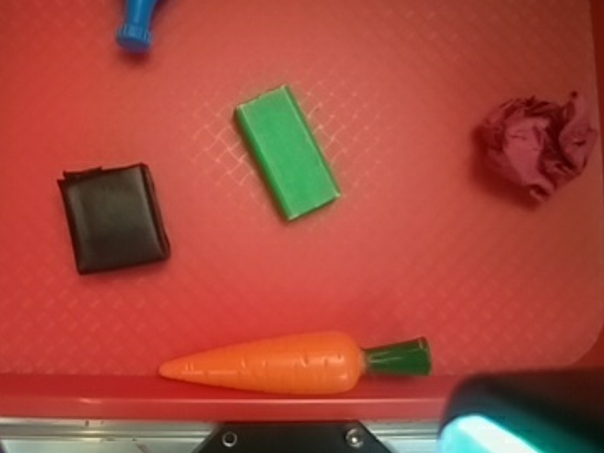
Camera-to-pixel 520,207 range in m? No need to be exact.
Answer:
0.30m.
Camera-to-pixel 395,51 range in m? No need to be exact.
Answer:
0.30m.
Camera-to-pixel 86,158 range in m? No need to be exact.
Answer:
0.27m.
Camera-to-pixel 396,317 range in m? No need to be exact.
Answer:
0.29m.
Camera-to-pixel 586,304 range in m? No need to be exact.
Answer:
0.30m.
